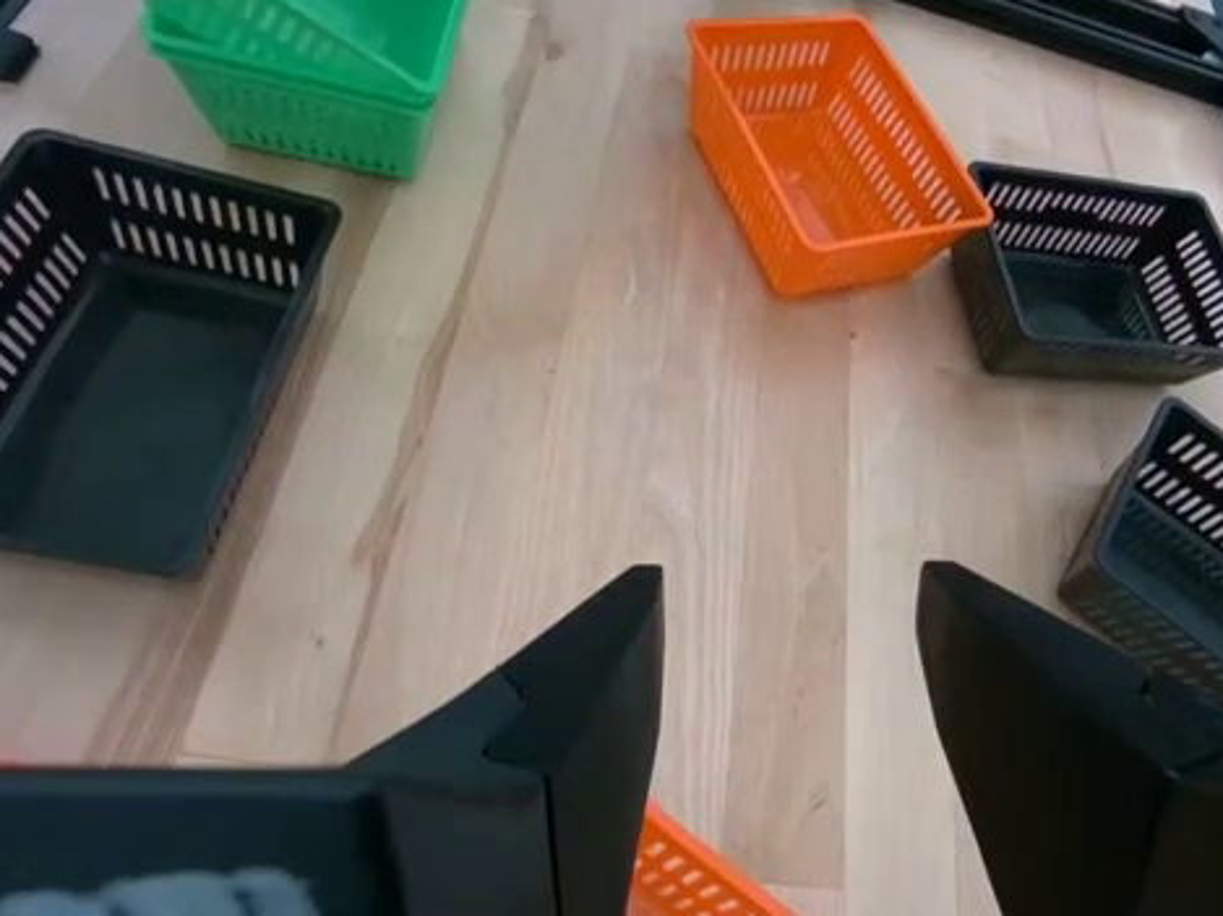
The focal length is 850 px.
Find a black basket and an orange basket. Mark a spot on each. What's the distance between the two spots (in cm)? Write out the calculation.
Black basket: at (87, 340), depth ≈ 32.7 cm
Orange basket: at (689, 880), depth ≈ 26.6 cm
Offset across the image ≈ 29.7 cm
Depth offset = 32.7 - 26.6 = 6.1 cm
Distance = √(offset across the image² + depth offset²) = √(29.7² + 6.1²) = 30.3 cm
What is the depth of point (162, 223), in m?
0.330
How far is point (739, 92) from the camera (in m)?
0.460
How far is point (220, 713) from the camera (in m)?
0.282
